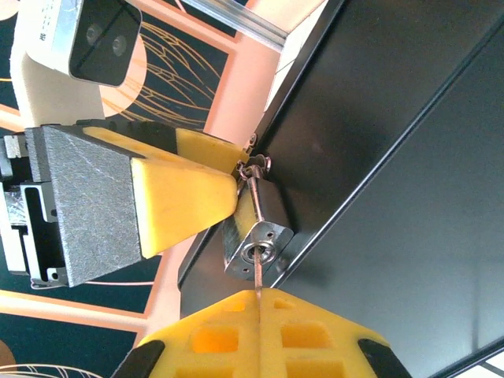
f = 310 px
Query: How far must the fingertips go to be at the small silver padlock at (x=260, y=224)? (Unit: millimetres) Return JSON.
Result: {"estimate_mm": 33}
